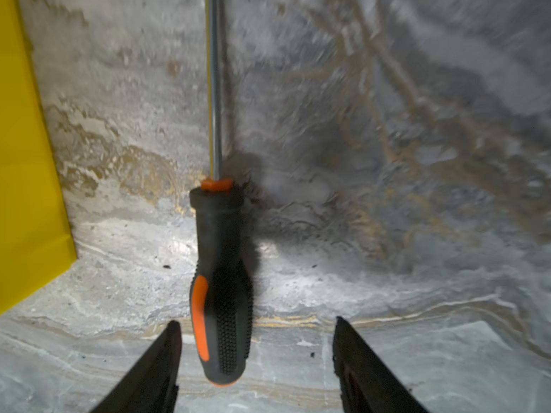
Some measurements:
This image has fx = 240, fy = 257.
Question: The screwdriver @ (221, 287) — depth?
Options: 219 mm | 107 mm
Answer: 107 mm

Question: What's the range from the camera to the spot at (85, 126)?
Options: 80 mm | 56 mm | 167 mm | 116 mm
Answer: 116 mm

Question: Let me know the depth of the spot at (158, 184).
Options: 122 mm | 60 mm | 85 mm
Answer: 122 mm

